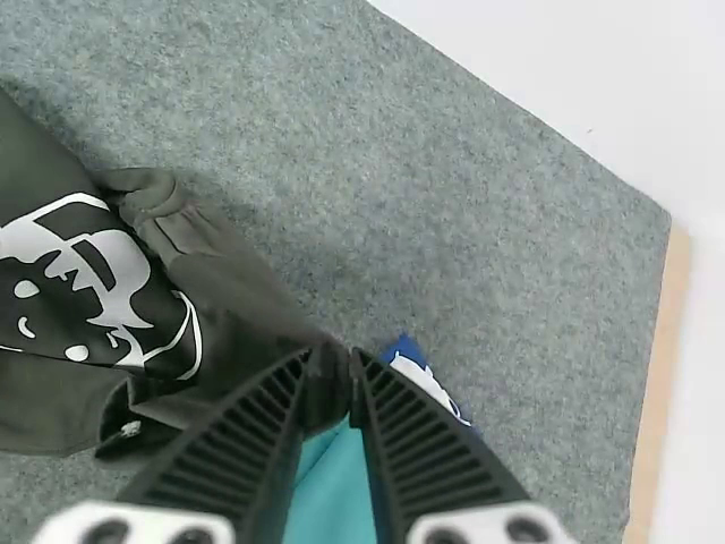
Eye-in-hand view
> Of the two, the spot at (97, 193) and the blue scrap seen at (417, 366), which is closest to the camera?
spot at (97, 193)
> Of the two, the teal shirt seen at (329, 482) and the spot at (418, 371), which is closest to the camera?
teal shirt seen at (329, 482)
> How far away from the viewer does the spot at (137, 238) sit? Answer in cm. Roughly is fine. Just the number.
25
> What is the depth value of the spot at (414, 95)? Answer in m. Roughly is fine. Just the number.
0.41
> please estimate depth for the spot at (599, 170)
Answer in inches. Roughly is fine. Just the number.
19
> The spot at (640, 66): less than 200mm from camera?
No.
